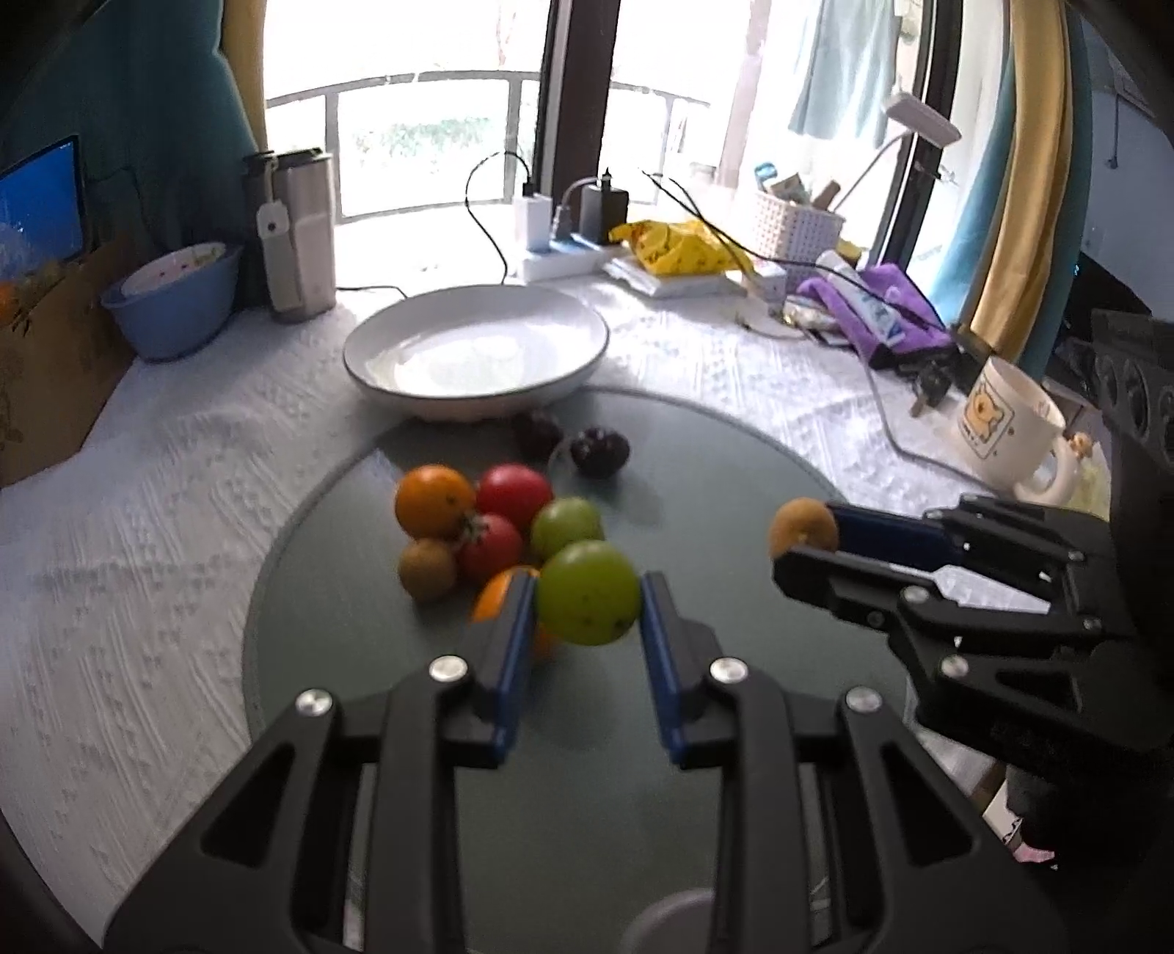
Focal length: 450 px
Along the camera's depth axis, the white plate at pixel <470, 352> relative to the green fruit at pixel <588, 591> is farther.
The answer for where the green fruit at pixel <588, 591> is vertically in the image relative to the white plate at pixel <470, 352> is down.
